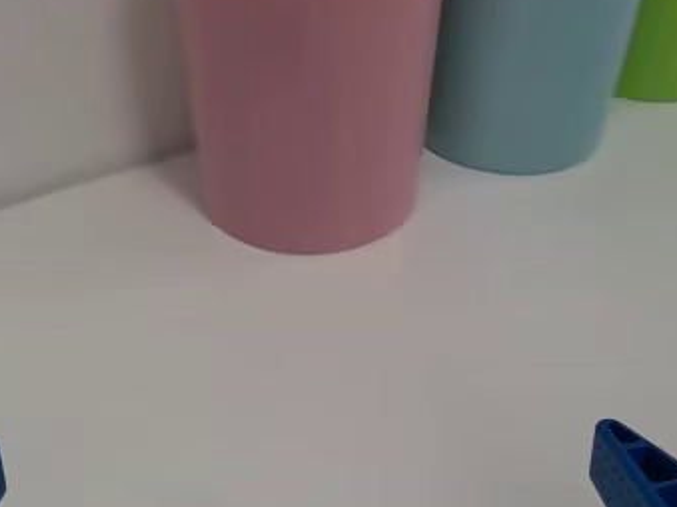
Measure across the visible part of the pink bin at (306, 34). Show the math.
Actual size ≈ 14.3 cm
Edge pixels: (182, 34), (434, 34)
Size in pixels = 434 - 182 = 252 px
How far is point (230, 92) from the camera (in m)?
0.438
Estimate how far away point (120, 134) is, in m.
0.558
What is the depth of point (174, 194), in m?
0.547
